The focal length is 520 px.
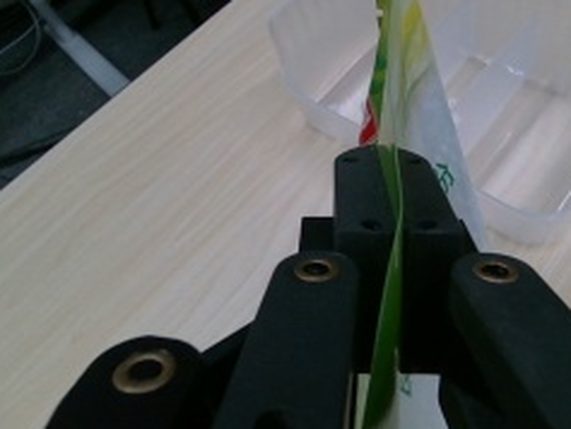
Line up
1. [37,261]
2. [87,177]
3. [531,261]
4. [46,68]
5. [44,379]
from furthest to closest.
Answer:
[46,68] → [87,177] → [37,261] → [44,379] → [531,261]

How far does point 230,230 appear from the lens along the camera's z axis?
1.303 feet

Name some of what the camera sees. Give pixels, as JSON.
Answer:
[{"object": "green-and-white pouch", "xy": [408, 83]}]

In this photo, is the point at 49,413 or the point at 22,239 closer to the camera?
the point at 49,413

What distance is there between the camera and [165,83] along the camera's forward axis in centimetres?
50.1

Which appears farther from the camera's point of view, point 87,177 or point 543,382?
point 87,177

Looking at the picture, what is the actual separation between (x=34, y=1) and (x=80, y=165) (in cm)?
134.5

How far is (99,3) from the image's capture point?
5.858 feet

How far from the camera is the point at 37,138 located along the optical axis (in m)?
1.536

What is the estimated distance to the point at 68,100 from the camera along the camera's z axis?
158.2cm

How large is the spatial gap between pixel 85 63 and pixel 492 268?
5.577 feet

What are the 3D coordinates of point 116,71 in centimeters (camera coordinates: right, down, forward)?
(-48.0, -41.4, 154.5)

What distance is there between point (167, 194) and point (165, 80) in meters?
0.132

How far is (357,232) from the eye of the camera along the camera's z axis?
3.41 inches

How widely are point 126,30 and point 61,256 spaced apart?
4.664ft

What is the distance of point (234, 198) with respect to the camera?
41.0 centimetres

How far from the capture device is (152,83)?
1.662 ft

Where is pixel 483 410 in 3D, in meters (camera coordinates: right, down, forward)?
(0.027, 0.027, 0.071)
